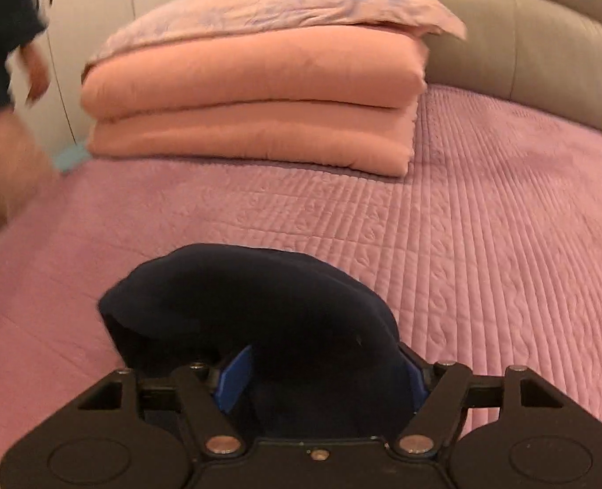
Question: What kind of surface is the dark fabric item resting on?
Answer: It is on a bed with a pink, textured quilted cover.

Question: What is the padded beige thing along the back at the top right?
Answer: It looks like a padded headboard.

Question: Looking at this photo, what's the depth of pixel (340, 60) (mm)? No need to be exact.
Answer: 349 mm

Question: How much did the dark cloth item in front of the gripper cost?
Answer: The photo doesn't show a price, so I can't tell what it cost.

